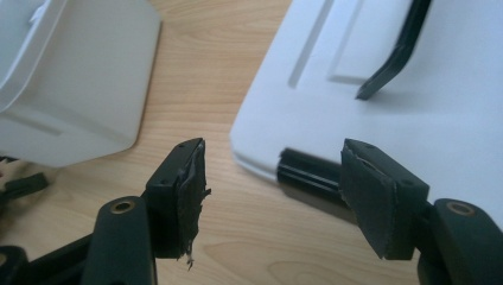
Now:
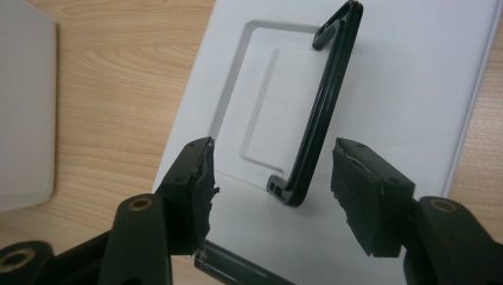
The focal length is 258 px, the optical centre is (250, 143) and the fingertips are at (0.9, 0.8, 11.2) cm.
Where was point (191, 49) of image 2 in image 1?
[276, 20]
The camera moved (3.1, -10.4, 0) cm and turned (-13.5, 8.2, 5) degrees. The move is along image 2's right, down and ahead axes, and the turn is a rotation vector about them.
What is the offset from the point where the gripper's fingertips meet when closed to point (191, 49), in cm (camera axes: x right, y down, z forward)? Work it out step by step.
Match in image 1: (276, 20)
Lens distortion: small
Corrected for the turn = (276, 20) rotated by (13.5, -8.2, -5) degrees = (225, -66)
Shift in y = -66 - 49 = -115 px
Pixels from centre = -66 - 143 = -209 px
Depth = (focal length · move down - pixels from centre · move ahead) / shift = (258 · (-10.4) - (-209) · 0) / (-115) = (-2683.2 - 0) / (-115) = -2683.2 / (-115) = 23.3 cm
Right of the camera = (x - centre x) · depth / focal length = (191 - 250) · 23.3 / 258 = -5.3 cm
Down from the camera = (y - centre y) · depth / focal length = (49 - 143) · 23.3 / 258 = -8.5 cm
Offset = (right, down, depth) - fingertips = (-5.3, -8.5, 23.3) - (0.9, 0.8, 11.2) = (-6.2, -9.3, 12.1) cm
If I closed now, would that point be between the fingertips? no
